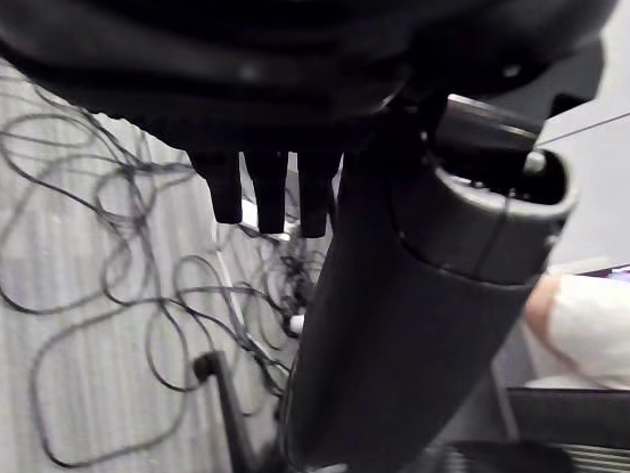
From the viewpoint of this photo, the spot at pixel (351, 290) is eighty-six millimetres away.
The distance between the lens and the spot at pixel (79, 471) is six hundred fifty millimetres.
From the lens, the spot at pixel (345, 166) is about eighty-four millimetres away.
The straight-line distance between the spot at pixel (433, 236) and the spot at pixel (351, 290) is thirty millimetres.
